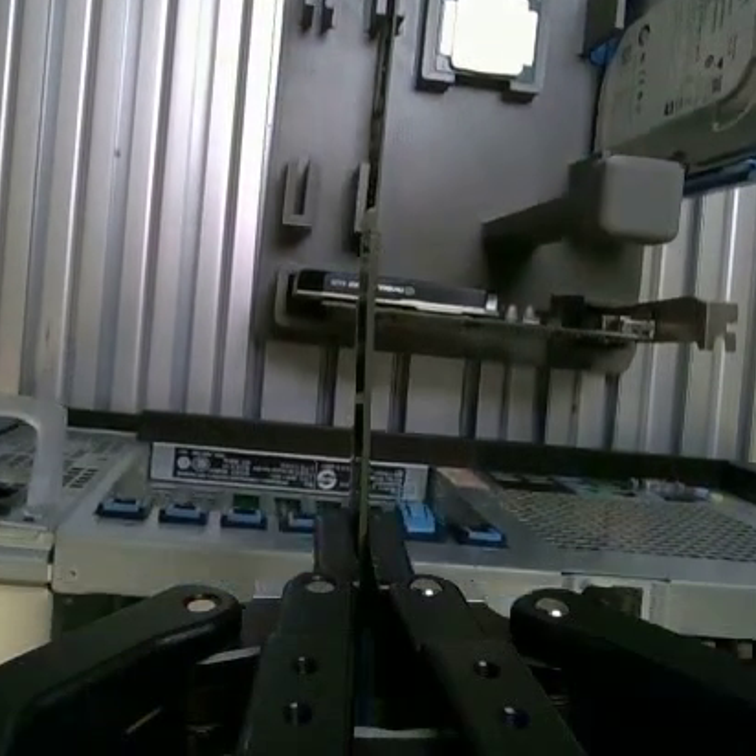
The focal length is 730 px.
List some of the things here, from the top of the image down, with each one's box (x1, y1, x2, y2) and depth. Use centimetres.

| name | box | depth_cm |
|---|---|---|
| metal bracket | [281, 158, 319, 235] | 37.8 |
| metal bracket | [350, 161, 372, 251] | 37.8 |

